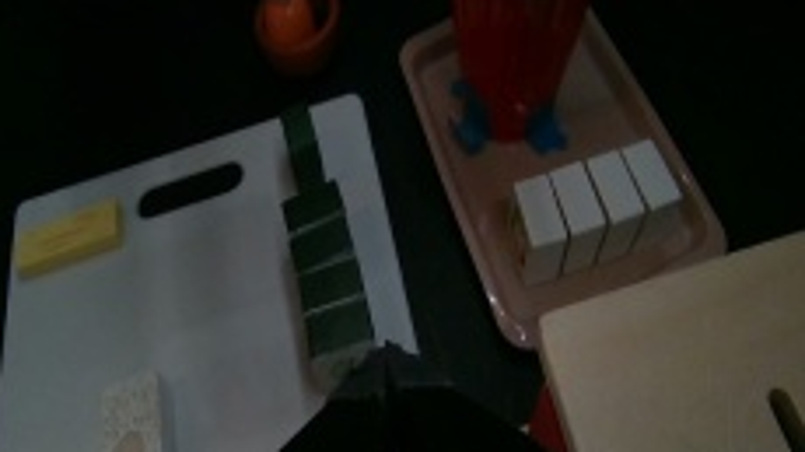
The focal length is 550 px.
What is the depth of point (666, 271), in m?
0.346
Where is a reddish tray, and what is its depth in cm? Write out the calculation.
Location: (600, 106)
Edges: (453, 202), (647, 105)
Span in the image = √((647 - 453)² + (202 - 105)²) = 217 px
Real span ≈ 14.9 cm
Distance from the camera = focal length × real span / span in the image = 550 × 14.9 / 217 = 37.8 cm
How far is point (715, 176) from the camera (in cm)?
36.8
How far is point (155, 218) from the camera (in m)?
0.419
